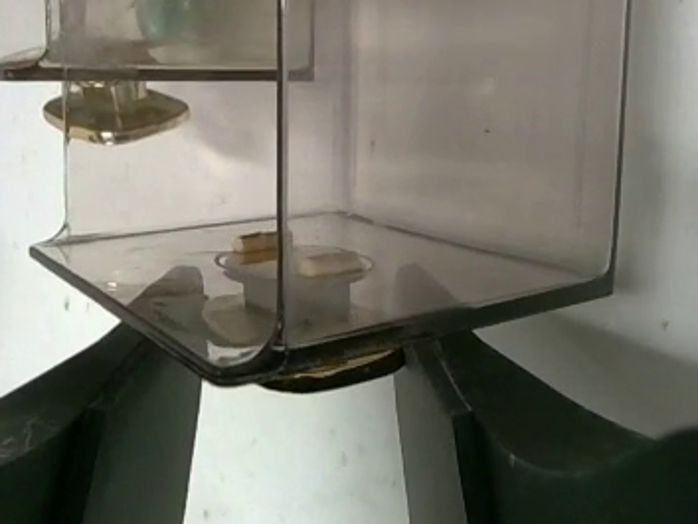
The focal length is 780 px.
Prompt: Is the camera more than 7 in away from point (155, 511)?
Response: No

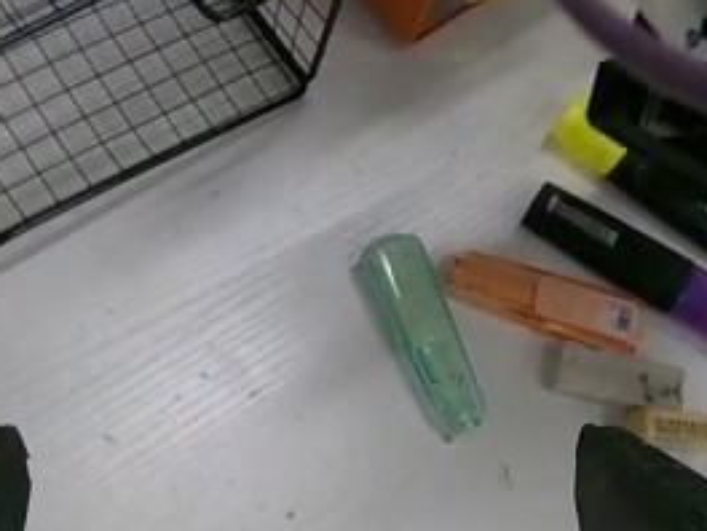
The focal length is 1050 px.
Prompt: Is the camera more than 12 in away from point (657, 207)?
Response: Yes

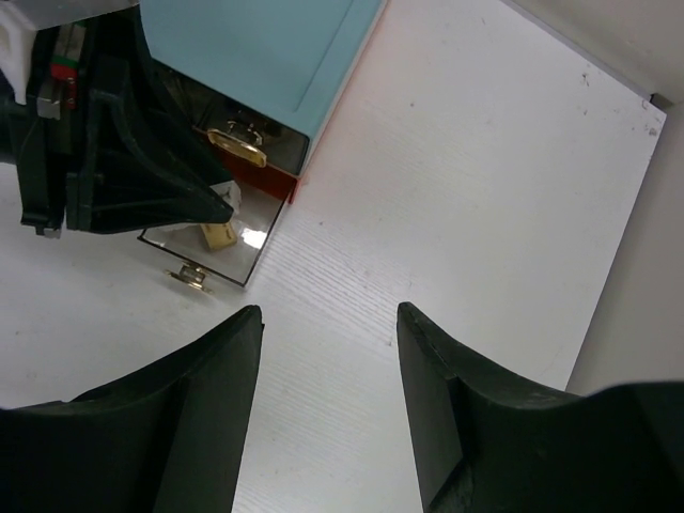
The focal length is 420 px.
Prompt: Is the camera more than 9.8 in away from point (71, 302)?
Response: Yes

